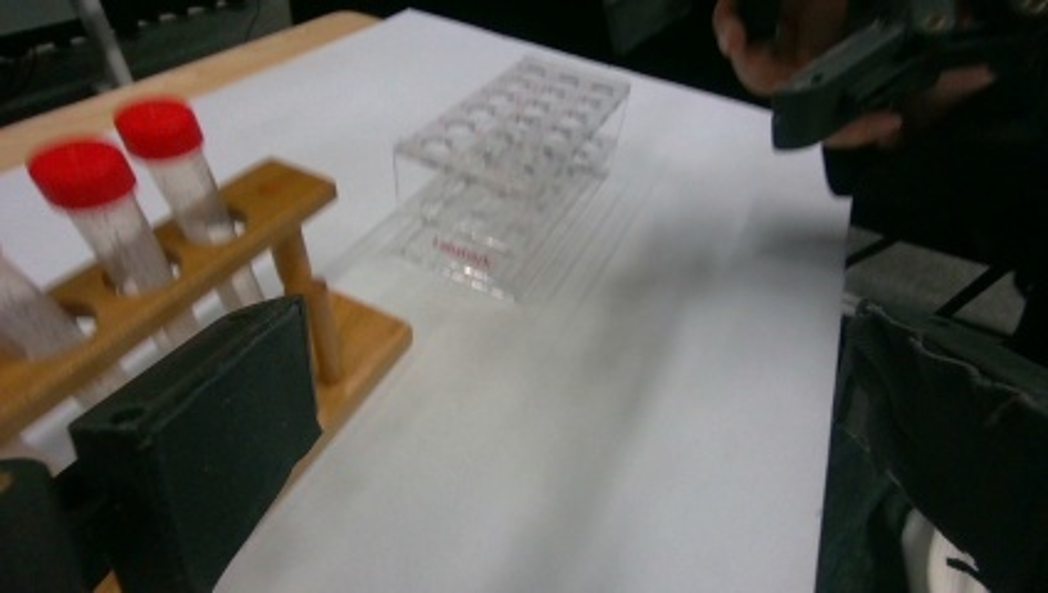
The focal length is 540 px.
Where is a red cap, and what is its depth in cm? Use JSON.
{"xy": [82, 174], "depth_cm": 13.5}
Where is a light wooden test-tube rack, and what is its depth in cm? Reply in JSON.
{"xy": [278, 193], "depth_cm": 21.1}
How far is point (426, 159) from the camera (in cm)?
26.9
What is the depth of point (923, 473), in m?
0.074
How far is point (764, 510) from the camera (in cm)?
22.6
